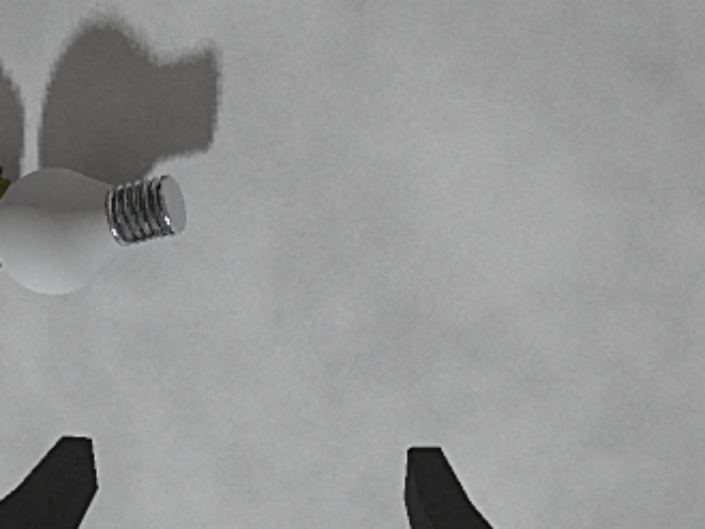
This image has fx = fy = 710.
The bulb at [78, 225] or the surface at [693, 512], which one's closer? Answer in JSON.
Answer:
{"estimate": "bulb at [78, 225]"}
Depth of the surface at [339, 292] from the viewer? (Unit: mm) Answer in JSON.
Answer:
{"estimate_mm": 206}
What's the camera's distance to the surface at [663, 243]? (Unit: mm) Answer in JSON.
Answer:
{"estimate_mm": 196}
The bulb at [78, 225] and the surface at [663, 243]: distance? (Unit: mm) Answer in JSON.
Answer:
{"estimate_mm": 165}
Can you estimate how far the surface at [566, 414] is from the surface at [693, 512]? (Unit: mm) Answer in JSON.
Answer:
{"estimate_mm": 64}
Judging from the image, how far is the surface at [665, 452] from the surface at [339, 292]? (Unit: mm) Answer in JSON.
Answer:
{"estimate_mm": 118}
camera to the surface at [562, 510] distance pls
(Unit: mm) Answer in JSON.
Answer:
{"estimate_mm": 215}
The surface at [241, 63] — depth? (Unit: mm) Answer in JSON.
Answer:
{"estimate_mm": 194}
